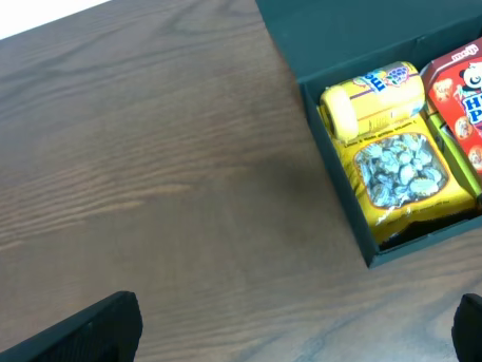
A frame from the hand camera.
Looking down the gripper's axis, how far ahead of the tips is the yellow pack seen at (409, 191)? Round it.
Answer: About 0.22 m, forward only.
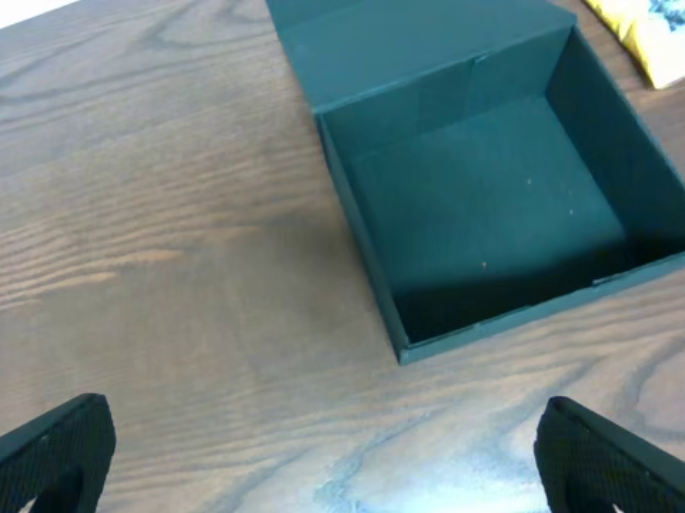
Looking down the gripper's axis, how far ahead of the tips is the yellow packet seen at (674, 33)? Round it.
Answer: About 0.34 m, forward only.
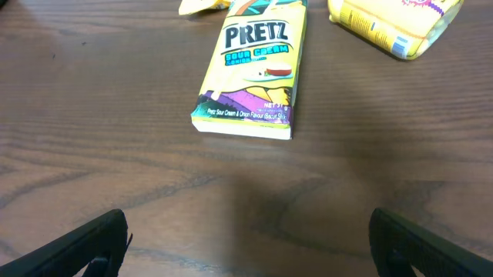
Looking down the gripper's axis, how far ahead of the tips is the yellow pack seen at (247, 95)? Round it.
Answer: About 0.11 m, forward only.
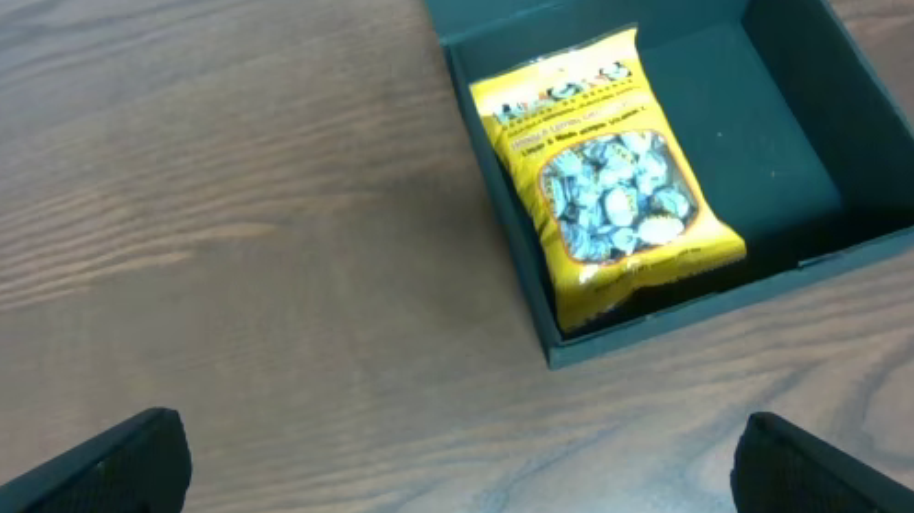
Looking down the gripper's axis, how far ahead of the tips is the yellow packet seen at (631, 232)? Round it.
Answer: About 0.23 m, forward only.
